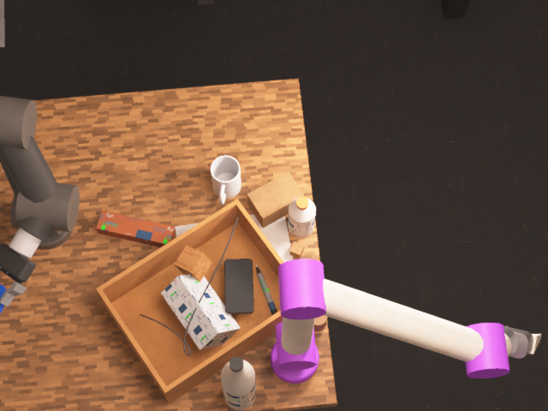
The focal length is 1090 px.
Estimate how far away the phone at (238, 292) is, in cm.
277.5
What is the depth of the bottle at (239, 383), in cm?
244.4
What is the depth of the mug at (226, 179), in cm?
281.4
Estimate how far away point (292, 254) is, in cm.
269.8
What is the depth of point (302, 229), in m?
2.66
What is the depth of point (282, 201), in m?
2.69
